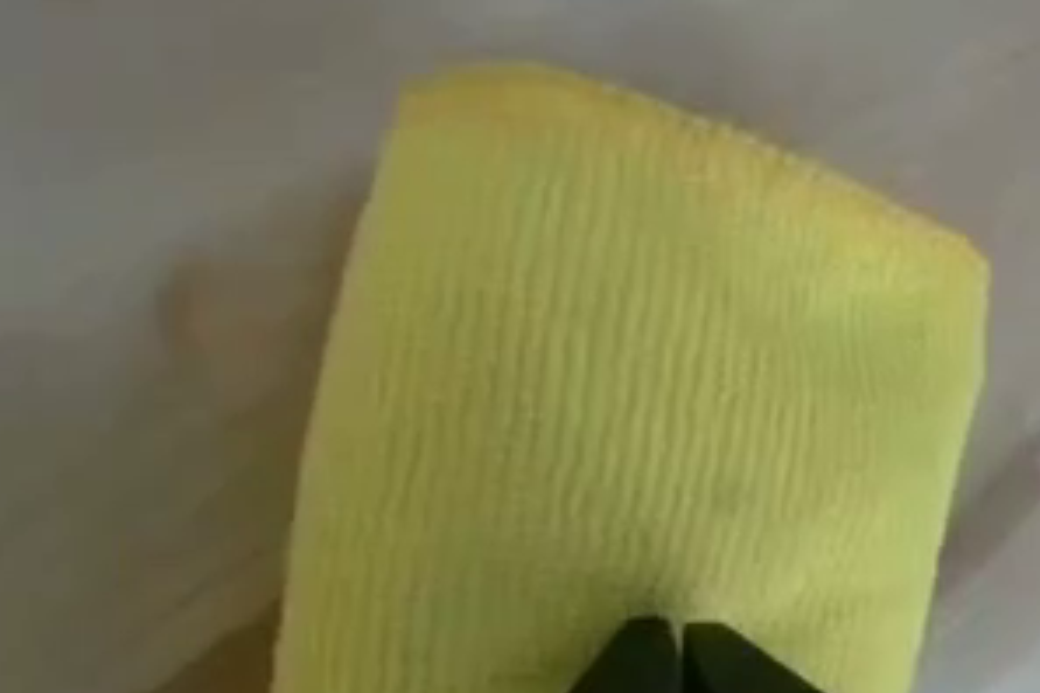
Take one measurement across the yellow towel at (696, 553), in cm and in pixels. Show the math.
True size ≈ 6.6 cm
Endpoints: (301, 464), (926, 606)
Apparent size = √((926 - 301)² + (606 - 464)²) = 641 px
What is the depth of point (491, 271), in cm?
10.0
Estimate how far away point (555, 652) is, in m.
0.103
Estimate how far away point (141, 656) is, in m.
0.121
